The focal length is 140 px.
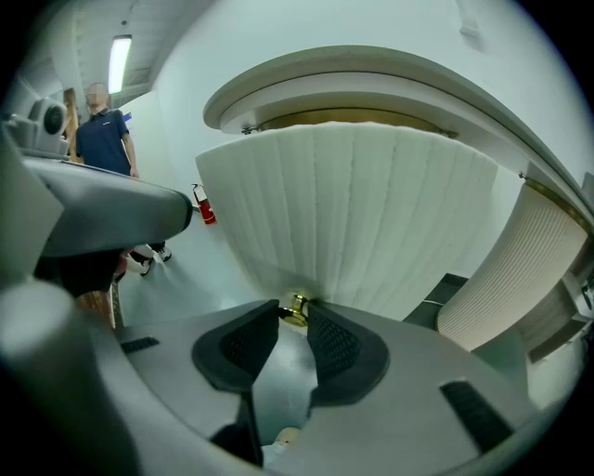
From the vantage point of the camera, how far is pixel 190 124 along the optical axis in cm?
94.9

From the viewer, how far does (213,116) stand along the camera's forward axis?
138mm

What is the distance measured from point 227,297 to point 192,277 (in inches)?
14.49

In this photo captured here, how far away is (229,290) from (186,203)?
848 mm

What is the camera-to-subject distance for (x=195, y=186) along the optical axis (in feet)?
4.06

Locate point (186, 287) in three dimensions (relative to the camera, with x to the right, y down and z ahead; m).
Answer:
(-0.749, 0.354, 0.773)

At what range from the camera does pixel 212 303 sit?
691 millimetres

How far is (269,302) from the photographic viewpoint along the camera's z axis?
0.332 feet

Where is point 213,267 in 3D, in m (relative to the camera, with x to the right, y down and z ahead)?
(-0.611, 0.232, 0.922)

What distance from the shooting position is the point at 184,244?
3.880ft

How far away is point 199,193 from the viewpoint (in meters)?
1.26

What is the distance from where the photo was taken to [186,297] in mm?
713

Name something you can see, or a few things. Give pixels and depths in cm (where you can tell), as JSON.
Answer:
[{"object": "curved white ribbed drawer", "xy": [371, 214]}, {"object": "small brass knob", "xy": [296, 308], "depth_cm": 10.6}]
